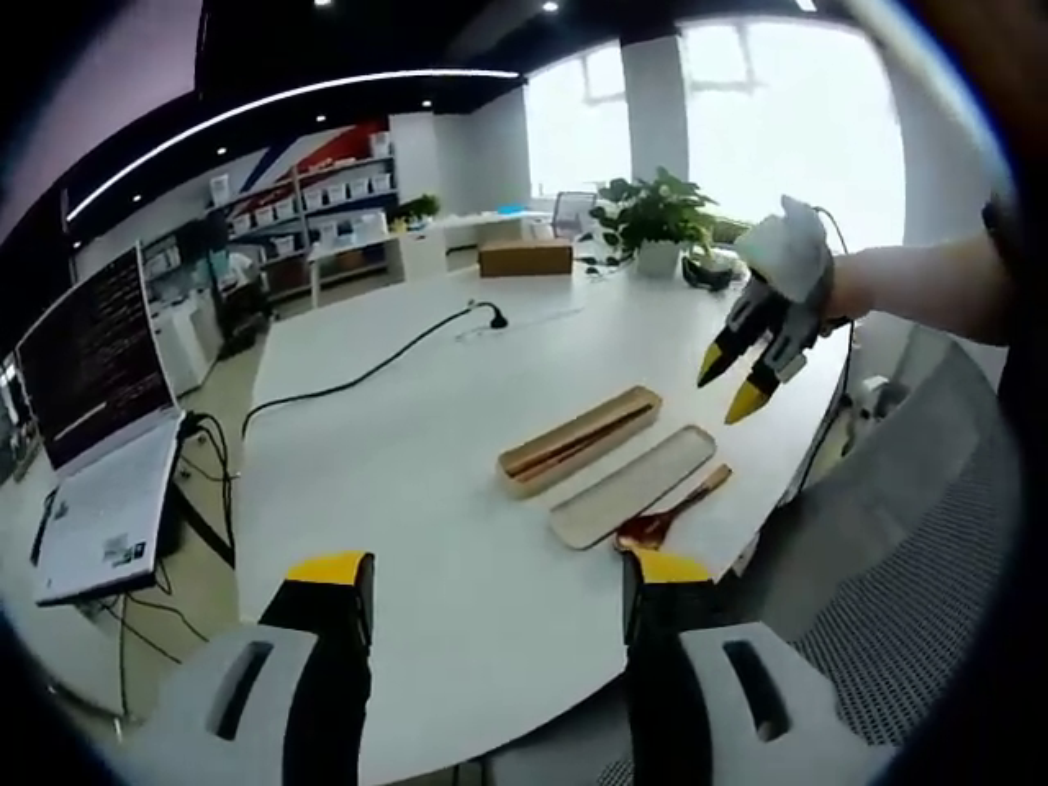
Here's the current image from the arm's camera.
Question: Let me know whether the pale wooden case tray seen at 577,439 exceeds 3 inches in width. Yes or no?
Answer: No.

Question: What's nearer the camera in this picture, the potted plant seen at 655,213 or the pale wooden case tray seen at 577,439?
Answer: The pale wooden case tray.

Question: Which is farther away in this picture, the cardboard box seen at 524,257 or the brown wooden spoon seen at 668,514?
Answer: The cardboard box.

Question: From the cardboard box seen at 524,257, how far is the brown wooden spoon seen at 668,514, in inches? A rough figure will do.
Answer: 35 inches.

